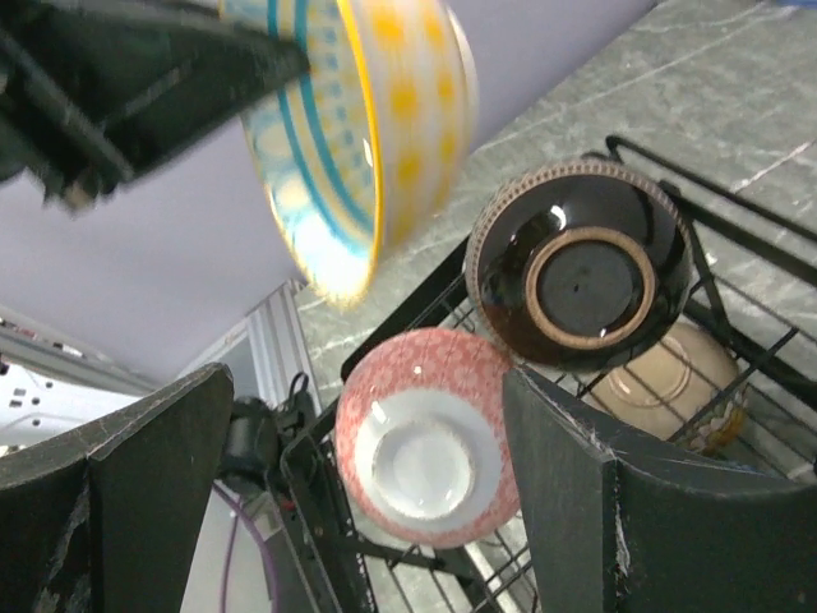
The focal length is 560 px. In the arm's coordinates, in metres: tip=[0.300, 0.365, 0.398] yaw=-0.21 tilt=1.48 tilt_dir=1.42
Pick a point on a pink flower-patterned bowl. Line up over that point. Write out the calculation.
Pink flower-patterned bowl: at (424, 465)
Where the gripper would land: (672, 565)
Error right in the image: about -0.048 m
Error up in the image: about 0.012 m
Image right, in the arm's axes = (cos(yaw), sin(yaw)) = (cos(-0.21), sin(-0.21)) = (0.978, -0.208)
Image up, in the arm's axes = (-sin(yaw), cos(yaw)) = (0.208, 0.978)
Move = error right * image right + error up * image up = -0.048 * (0.978, -0.208) + 0.012 * (0.208, 0.978) = (-0.044, 0.022) m
Goal = tip + move = (0.300, 0.365) + (-0.044, 0.022) = (0.256, 0.387) m
Length of the move = sqrt((-0.044)^2 + 0.022^2) = 0.049 m
Lined up to begin with (within 0.02 m)? 0.049 >= 0.02, so no
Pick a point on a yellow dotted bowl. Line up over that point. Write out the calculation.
Yellow dotted bowl: at (410, 70)
Where the gripper would land: (672, 565)
Error right in the image: about 0.039 m, ignoring height (the point only appears left of the landing spot because of the viewpoint)
Error up in the image: about 0.055 m
Image right, in the arm's axes = (cos(yaw), sin(yaw)) = (cos(-0.21), sin(-0.21)) = (0.978, -0.208)
Image up, in the arm's axes = (-sin(yaw), cos(yaw)) = (0.208, 0.978)
Move = error right * image right + error up * image up = 0.039 * (0.978, -0.208) + 0.055 * (0.208, 0.978) = (0.050, 0.046) m
Goal = tip + move = (0.300, 0.365) + (0.050, 0.046) = (0.350, 0.411) m
Length of the move = sqrt(0.050^2 + 0.046^2) = 0.068 m
Lined up to begin with (within 0.02 m)? 0.068 >= 0.02, so no
